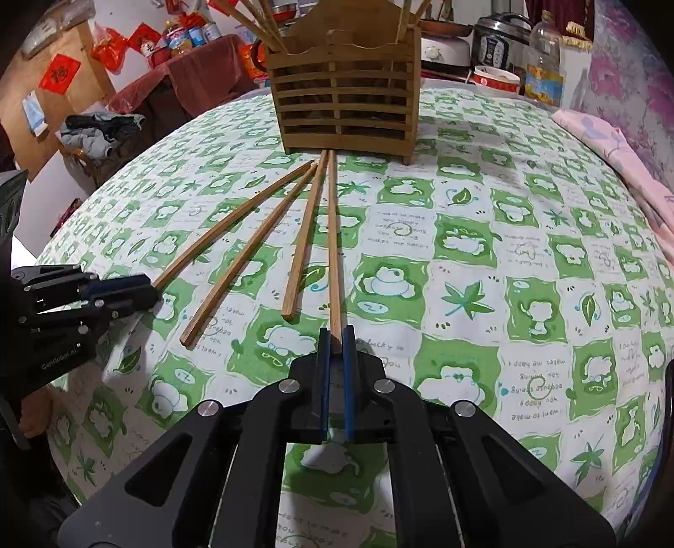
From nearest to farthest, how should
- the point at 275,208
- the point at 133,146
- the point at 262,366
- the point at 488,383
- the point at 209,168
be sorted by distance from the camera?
the point at 488,383 < the point at 262,366 < the point at 275,208 < the point at 209,168 < the point at 133,146

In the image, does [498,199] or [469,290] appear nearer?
[469,290]

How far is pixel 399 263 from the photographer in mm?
152

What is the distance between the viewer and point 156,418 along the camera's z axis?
100 millimetres

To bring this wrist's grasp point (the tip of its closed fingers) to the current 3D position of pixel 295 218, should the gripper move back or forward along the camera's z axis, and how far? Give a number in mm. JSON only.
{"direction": "forward", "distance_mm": 62}

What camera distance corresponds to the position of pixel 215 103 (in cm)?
148.4

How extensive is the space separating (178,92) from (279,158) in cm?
164.4

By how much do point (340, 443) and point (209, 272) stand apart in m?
0.138

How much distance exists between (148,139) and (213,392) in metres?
2.352

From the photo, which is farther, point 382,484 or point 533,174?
point 533,174

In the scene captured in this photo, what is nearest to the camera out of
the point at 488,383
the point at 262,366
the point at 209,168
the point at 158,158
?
the point at 488,383

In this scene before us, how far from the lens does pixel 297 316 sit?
0.138 m

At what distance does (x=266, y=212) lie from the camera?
20.0 centimetres

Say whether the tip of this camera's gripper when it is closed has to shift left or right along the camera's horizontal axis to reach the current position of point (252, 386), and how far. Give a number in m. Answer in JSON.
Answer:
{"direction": "left", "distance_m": 0.043}

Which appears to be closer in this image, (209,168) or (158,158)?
(209,168)

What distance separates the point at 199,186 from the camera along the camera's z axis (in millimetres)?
248

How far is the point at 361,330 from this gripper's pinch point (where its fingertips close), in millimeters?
12

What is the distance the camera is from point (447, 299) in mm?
133

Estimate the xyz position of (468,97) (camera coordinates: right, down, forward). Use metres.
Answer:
(0.263, -0.348, 0.387)

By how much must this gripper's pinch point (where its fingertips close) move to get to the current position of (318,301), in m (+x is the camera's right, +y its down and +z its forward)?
(-0.012, -0.019, 0.014)

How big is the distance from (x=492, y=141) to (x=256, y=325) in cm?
32.6

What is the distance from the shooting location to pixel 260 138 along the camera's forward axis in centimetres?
31.4

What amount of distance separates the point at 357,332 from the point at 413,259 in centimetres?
5.8

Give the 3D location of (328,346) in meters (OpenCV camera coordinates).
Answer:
(-0.004, 0.032, 0.106)

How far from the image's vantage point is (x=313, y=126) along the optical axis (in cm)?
24.3

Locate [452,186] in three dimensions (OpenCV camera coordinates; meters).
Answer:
(0.096, -0.070, 0.194)

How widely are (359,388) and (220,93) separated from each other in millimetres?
2155
